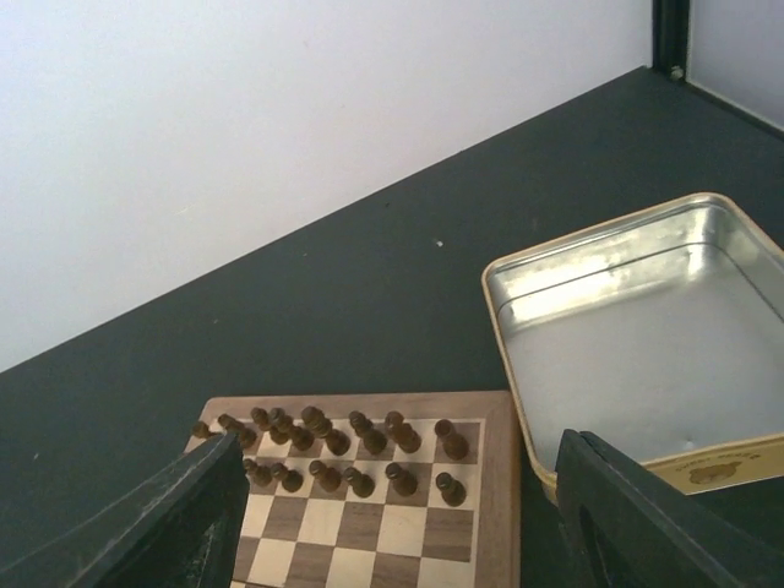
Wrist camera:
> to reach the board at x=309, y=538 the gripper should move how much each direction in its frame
Roughly 0.058 meters to the left, 0.219 meters down and 0.147 meters forward.
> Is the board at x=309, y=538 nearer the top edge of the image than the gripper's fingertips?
No.
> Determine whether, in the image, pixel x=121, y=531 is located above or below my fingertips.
Pixel x=121, y=531 appears below the fingertips in the image.
